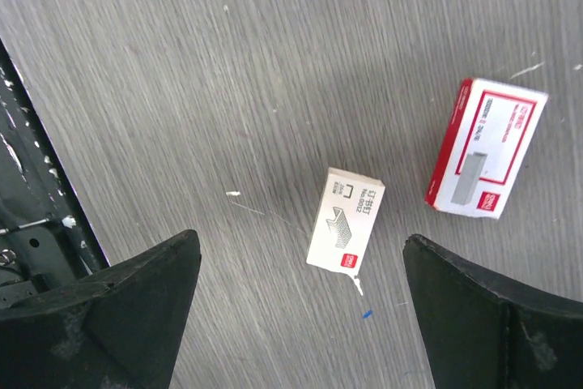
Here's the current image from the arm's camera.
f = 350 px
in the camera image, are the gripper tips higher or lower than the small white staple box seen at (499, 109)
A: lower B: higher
A
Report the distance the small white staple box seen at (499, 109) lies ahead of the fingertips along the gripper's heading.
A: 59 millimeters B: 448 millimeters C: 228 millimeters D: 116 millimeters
A
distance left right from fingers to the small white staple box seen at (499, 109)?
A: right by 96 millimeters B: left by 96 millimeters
A
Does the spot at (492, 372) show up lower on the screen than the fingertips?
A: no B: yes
B
